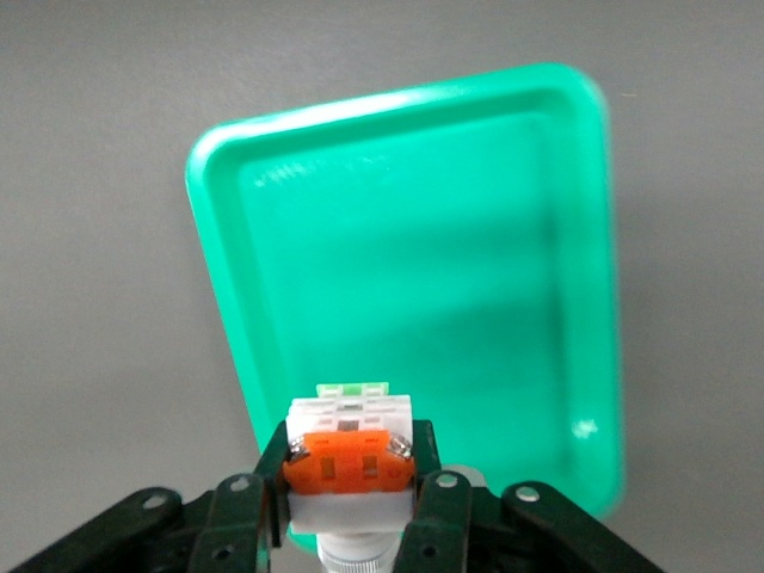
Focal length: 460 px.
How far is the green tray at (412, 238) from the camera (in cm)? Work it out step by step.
Physical span: about 26.3 cm
Edge pixels: (219, 310), (615, 286)
Span in pixels = sqrt((615 - 219)^2 + (310 - 286)^2) = 397 px
Distance = focal length * physical span / span in pixels = 460 * 26.3 / 397 = 30.5 cm
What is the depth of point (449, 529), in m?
0.092
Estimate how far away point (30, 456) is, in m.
0.381
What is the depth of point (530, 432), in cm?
36.3
